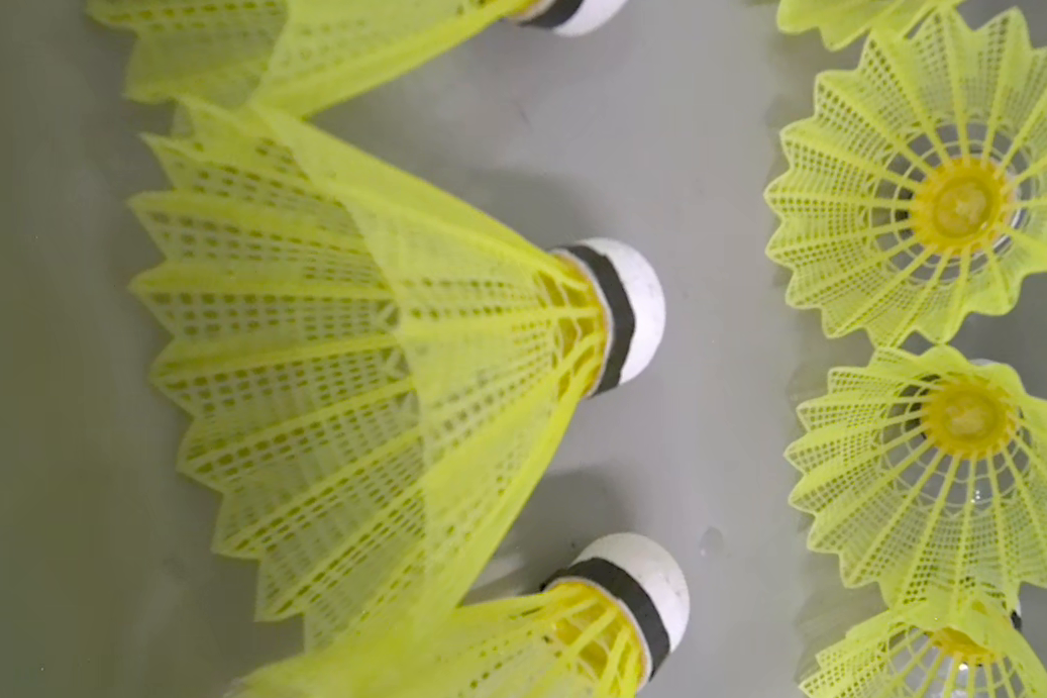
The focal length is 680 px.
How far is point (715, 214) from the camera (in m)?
0.154
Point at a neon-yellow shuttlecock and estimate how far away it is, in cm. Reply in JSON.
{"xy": [928, 193], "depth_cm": 16.9}
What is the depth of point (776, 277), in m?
0.167
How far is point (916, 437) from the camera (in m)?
0.200
